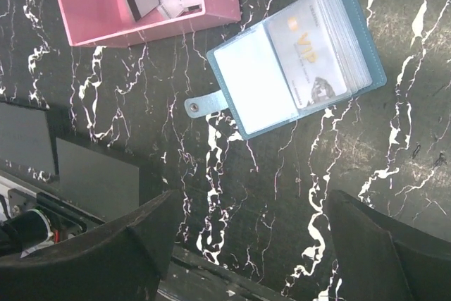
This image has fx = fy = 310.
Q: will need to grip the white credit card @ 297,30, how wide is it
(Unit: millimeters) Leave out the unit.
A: 52
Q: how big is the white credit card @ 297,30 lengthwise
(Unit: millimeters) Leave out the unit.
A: 90
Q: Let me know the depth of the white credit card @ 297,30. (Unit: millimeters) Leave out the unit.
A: 276
